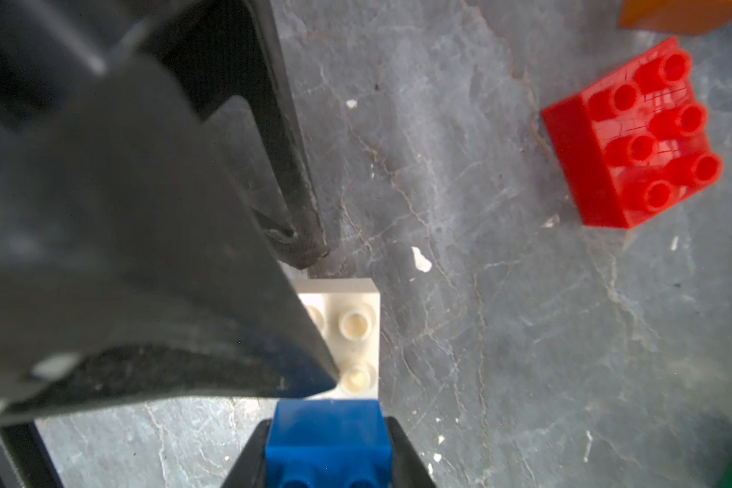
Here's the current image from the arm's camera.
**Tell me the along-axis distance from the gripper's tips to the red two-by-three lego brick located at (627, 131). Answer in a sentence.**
Along where the gripper points, the separation between its tips and the red two-by-three lego brick located at (627, 131) is 48 millimetres.

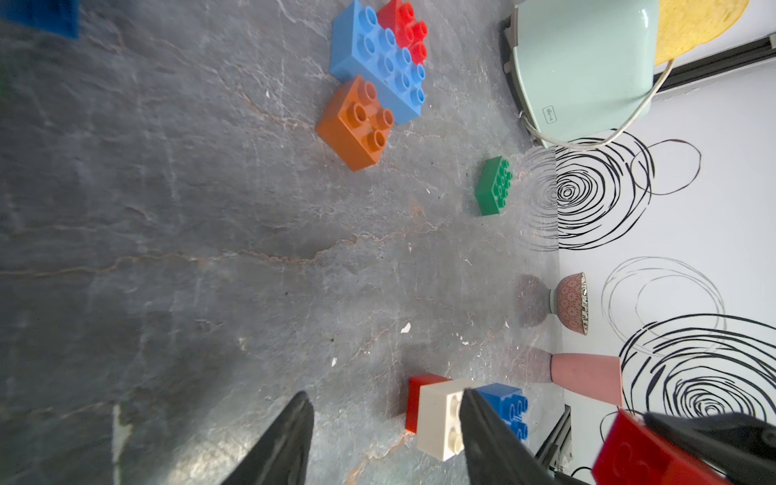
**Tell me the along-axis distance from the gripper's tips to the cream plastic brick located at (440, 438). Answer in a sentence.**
Along where the gripper points, the separation between its tips and the cream plastic brick located at (440, 438) is 27 millimetres.

